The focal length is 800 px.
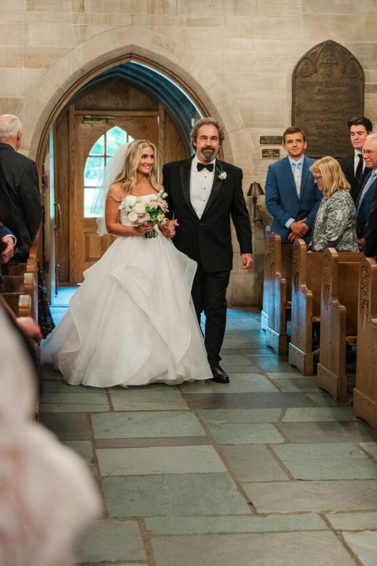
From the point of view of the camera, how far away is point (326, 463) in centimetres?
408

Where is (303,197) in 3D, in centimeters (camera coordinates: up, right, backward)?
(85, 113, -785)

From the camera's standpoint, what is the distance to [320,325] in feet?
20.1

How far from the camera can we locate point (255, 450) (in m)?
4.26

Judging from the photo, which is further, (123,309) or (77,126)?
(77,126)

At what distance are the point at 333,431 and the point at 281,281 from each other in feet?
8.47

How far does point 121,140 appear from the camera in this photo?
38.0 ft

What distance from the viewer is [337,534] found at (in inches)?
126

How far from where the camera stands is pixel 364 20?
31.8 feet

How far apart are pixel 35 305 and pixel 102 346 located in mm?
1469

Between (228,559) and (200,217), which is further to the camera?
(200,217)

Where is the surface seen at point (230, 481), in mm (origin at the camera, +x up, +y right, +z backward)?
(-945, 198, -3790)

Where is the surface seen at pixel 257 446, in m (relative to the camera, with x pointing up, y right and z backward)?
(-0.89, 0.37, -4.33)

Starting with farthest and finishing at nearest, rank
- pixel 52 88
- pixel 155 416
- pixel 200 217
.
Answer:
pixel 52 88 > pixel 200 217 > pixel 155 416

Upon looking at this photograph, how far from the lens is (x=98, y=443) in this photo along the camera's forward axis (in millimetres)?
4357

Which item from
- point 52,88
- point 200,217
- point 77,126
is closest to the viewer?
point 200,217

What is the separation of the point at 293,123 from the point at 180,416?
220 inches

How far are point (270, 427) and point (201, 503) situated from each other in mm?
1249

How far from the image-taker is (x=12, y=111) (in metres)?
9.17

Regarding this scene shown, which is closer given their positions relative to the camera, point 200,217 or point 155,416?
point 155,416

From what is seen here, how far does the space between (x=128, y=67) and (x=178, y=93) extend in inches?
32.2

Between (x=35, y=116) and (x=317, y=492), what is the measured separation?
6.67 meters

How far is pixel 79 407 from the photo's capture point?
16.6 ft
